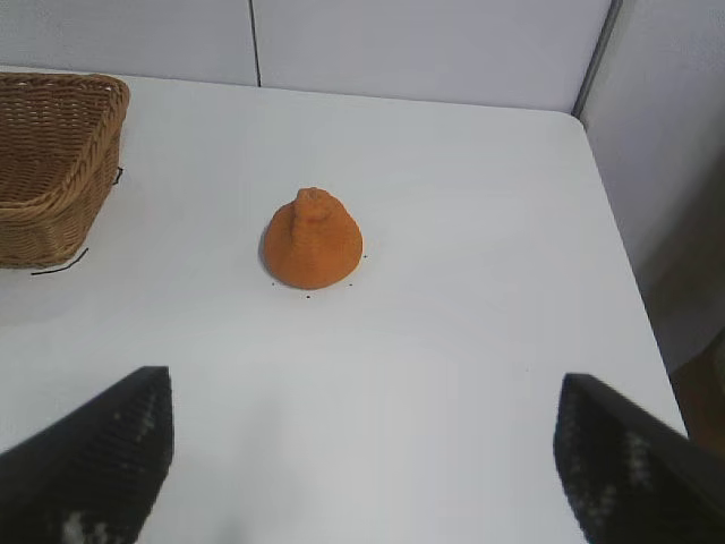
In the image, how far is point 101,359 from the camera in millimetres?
418

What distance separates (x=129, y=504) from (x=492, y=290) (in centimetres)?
40.5

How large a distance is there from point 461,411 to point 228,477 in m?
0.157

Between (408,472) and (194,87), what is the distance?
0.535m

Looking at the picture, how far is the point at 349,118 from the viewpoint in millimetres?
668

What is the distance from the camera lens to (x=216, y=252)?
50.1 centimetres

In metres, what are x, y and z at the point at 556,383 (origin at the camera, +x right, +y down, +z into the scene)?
(0.136, 0.089, 0.417)

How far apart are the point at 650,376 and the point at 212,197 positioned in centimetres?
40.2

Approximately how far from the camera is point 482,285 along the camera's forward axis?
0.484 m

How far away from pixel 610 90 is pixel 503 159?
0.137m

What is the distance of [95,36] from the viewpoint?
68.2cm

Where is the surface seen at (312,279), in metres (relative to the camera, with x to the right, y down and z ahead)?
(-0.043, 0.016, 0.465)

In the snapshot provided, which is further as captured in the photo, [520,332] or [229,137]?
[229,137]

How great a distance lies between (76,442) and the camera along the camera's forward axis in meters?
0.086

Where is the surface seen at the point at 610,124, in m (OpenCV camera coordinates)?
(0.272, -0.151, 0.654)

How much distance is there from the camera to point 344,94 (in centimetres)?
70.5

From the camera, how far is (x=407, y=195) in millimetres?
568

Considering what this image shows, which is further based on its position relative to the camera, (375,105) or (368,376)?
(375,105)

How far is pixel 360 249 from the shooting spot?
0.489 metres

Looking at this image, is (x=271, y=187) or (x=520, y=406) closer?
(x=520, y=406)

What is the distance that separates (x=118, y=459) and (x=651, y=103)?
2.195 feet
